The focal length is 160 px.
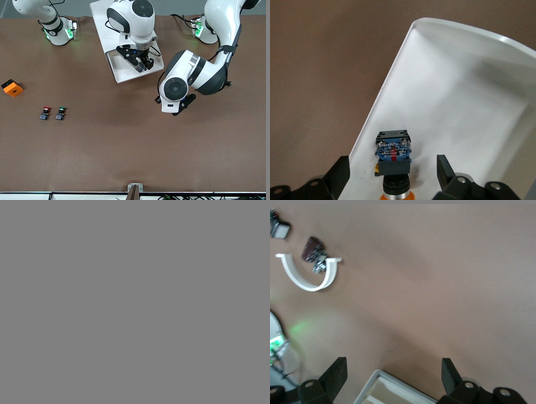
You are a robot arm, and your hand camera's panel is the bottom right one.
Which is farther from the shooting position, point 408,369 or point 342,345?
point 342,345

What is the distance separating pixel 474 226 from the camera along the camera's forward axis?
27.9 centimetres

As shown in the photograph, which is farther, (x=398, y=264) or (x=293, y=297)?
(x=293, y=297)

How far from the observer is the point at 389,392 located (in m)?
0.469

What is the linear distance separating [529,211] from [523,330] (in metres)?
0.207

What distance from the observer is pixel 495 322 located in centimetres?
32.4

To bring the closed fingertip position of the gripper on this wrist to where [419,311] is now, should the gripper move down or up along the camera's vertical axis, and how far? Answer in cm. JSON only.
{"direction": "up", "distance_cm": 5.0}

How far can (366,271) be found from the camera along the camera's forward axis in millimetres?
382

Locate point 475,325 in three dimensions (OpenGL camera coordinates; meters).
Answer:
(0.150, -0.042, -0.340)

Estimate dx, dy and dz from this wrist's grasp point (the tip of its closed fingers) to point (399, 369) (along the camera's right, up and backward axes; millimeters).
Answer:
(-4, -121, -296)

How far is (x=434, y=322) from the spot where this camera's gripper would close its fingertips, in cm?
22.2

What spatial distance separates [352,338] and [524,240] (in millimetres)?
461

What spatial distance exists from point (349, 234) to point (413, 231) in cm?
15.1

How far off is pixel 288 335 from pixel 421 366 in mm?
492

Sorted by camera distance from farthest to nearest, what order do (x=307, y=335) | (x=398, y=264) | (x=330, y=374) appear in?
(x=307, y=335) > (x=398, y=264) > (x=330, y=374)

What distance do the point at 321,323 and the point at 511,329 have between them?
504 millimetres

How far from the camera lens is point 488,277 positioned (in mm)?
300

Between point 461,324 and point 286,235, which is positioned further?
point 286,235

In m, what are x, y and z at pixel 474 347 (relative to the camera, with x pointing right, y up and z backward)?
(0.156, -0.092, -0.359)

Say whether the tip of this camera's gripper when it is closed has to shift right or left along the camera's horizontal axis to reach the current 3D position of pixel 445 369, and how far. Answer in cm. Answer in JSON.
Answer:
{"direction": "right", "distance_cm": 4.5}

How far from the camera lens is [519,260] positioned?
0.275 meters

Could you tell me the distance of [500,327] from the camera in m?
0.325

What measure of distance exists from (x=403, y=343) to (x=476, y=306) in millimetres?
204

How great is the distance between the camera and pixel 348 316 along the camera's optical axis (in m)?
0.451

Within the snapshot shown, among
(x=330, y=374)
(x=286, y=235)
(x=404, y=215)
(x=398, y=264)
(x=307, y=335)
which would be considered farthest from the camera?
(x=307, y=335)

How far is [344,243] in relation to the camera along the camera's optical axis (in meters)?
0.374

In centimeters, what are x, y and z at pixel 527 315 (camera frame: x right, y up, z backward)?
(23.2, -1.8, -30.0)
